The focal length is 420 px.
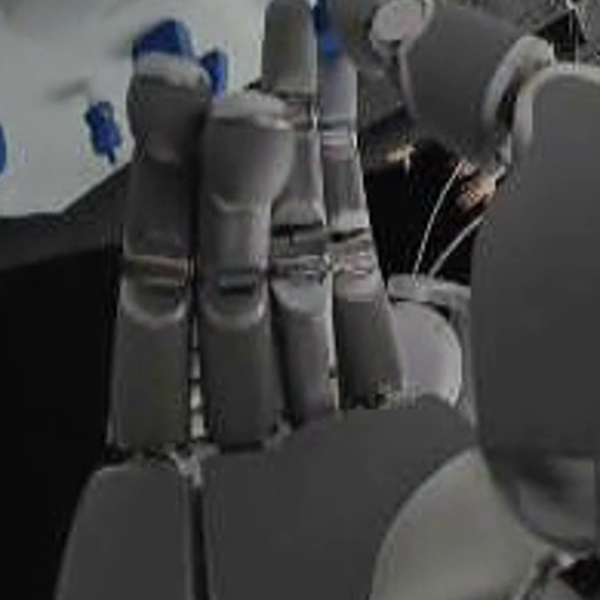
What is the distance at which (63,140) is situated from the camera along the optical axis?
0.20m

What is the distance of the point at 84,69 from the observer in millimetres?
152

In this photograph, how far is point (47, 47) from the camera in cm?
12.8

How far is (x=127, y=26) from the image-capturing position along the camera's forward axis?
13.7cm

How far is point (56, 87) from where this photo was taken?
0.508 feet

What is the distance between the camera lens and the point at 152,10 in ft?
0.44

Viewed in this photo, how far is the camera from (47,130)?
18.5 cm
